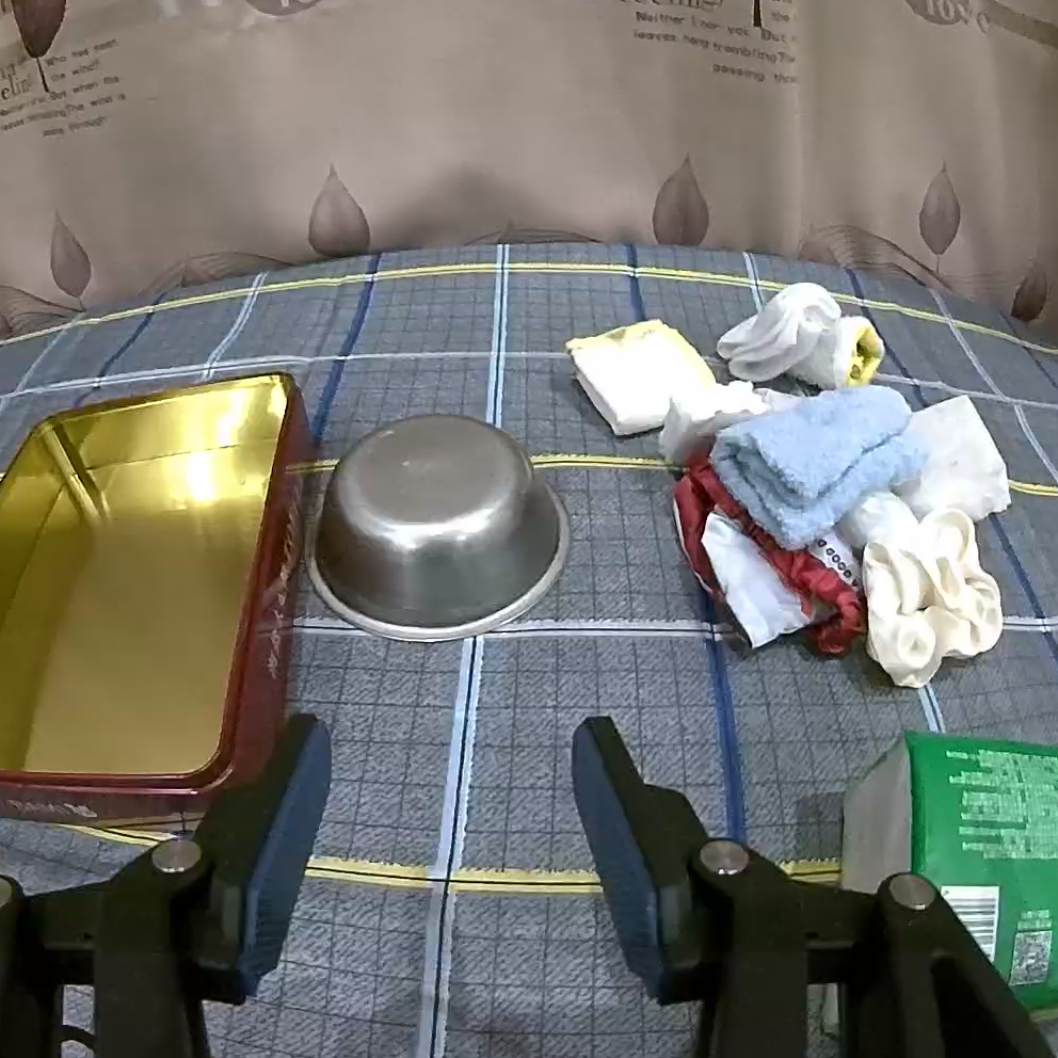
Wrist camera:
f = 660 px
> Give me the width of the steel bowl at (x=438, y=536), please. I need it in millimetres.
Approx. 114 millimetres
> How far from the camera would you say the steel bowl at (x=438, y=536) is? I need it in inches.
Approx. 10.7 inches
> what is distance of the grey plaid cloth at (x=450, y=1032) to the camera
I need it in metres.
Approx. 0.171 metres
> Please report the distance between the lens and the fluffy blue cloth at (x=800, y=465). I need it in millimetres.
Approx. 249 millimetres
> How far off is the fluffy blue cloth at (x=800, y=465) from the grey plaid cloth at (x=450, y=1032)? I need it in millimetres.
Approx. 256 millimetres
